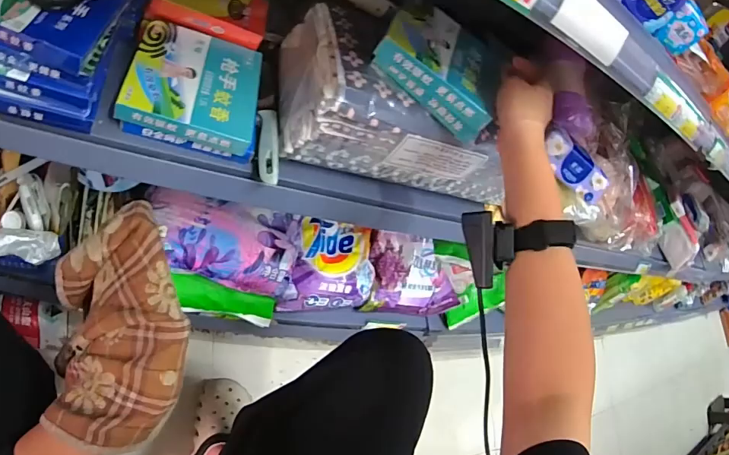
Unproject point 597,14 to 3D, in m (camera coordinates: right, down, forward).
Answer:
(0.194, -0.156, 0.314)

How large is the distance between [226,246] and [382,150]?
0.934 ft

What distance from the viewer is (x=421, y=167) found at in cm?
54.8

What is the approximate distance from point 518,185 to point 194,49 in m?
0.362

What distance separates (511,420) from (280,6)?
620 mm

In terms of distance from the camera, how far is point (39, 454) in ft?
0.873

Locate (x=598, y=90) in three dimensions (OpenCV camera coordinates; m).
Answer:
(0.432, -0.221, 0.745)

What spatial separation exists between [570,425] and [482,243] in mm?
178

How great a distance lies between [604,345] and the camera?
158.5cm

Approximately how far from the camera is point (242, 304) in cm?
71.5

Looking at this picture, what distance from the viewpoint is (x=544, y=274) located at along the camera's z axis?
37.4 centimetres

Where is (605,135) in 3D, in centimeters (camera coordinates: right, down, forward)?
(46.2, -15.0, 79.5)

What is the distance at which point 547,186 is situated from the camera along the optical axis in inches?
16.10

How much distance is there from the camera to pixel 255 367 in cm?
90.5

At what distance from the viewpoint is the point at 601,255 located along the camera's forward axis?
87.1 centimetres

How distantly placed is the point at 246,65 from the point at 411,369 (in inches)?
14.98

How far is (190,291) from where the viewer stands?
26.45 inches
